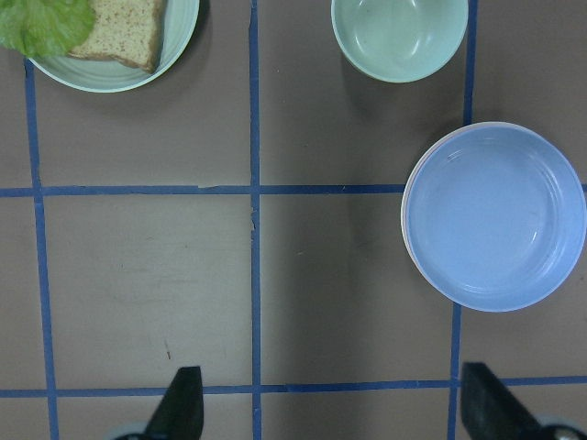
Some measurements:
Prompt: Move the end effector until it points at the cream-white plate at <103, 77> — how far in each direction, sideways and vertical? I need it in centimeters.
Response: left: 21.8 centimetres / up: 17.9 centimetres

Prompt: how far ahead along the gripper direction is the cream-white plate at <103, 77>
I need it in centimeters.
Response: about 31.1 centimetres

